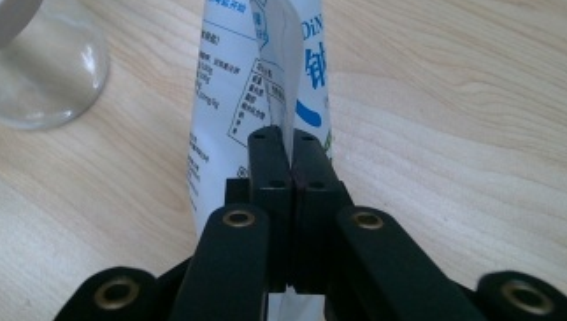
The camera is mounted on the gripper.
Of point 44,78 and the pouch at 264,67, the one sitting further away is point 44,78.
